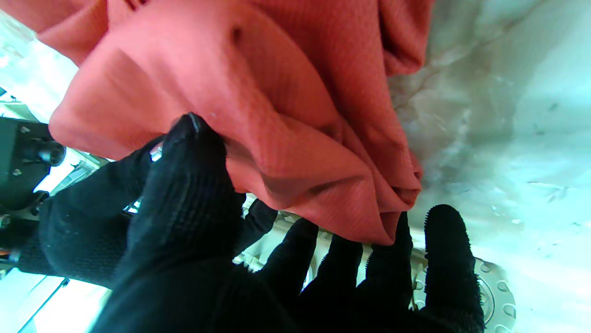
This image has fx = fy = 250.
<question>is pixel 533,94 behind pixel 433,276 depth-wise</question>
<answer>no</answer>
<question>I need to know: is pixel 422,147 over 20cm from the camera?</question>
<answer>no</answer>
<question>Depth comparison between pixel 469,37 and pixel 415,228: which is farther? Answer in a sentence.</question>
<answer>Given pixel 469,37 and pixel 415,228, the farther one from the lens is pixel 415,228.</answer>
